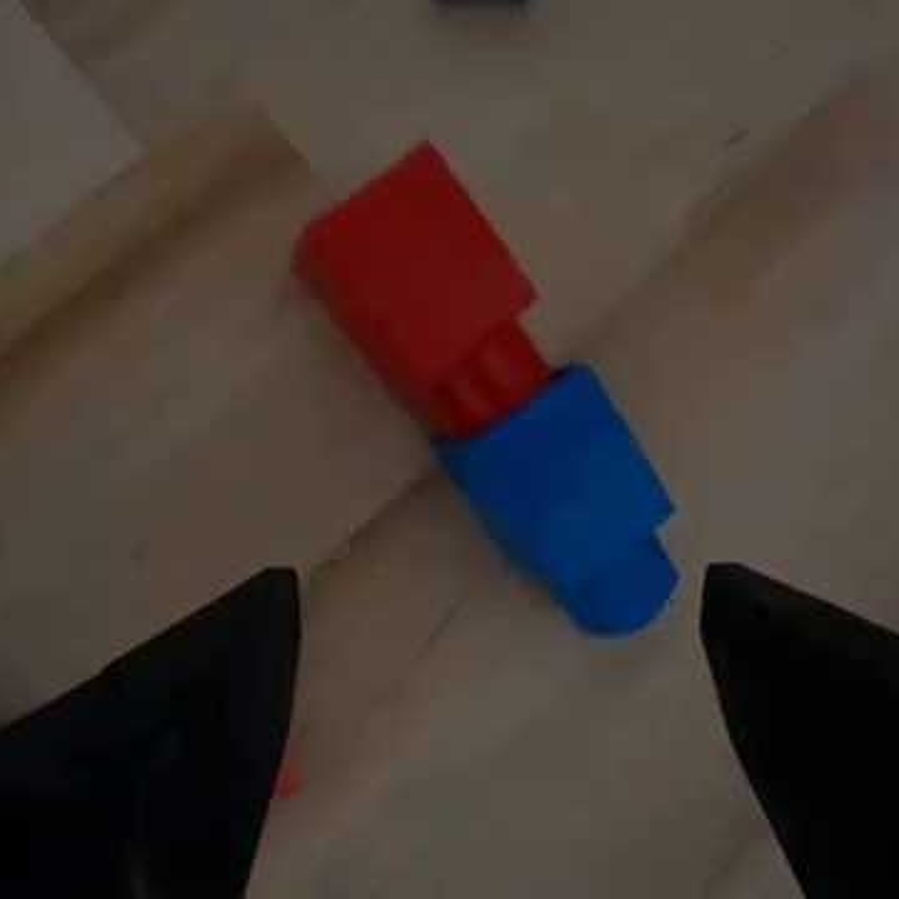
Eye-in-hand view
Gripper needs to face the red block at (410, 270). What's the shift across and up/down, in cm? Round it.
=> About 2 centimeters to the left and 4 centimeters up.
Does aligning the hand with the blue block at (568, 495) involve moving right? (yes/no)
=> yes
If the end effector travels 2.9 centimeters straight along where it's pointed, does it stop short of the red block at (410, 270)? (yes/no)
=> yes
The blue block at (568, 495): still ahead of the fingertips after they advance 10 centimeters in the direction they face? (yes/no)
=> no
